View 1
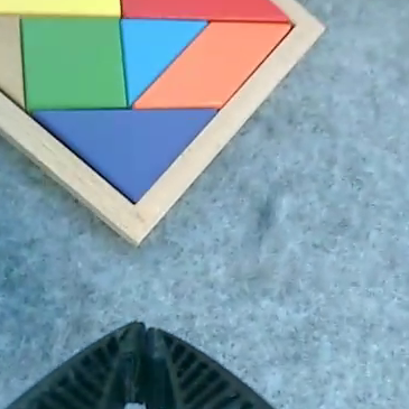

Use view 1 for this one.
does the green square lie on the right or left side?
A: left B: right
A

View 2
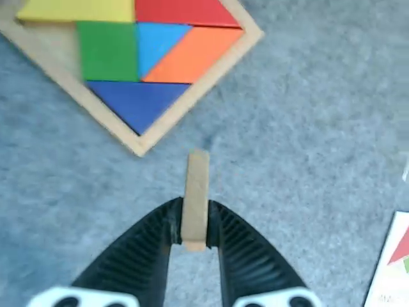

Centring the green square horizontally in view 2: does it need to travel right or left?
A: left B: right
B

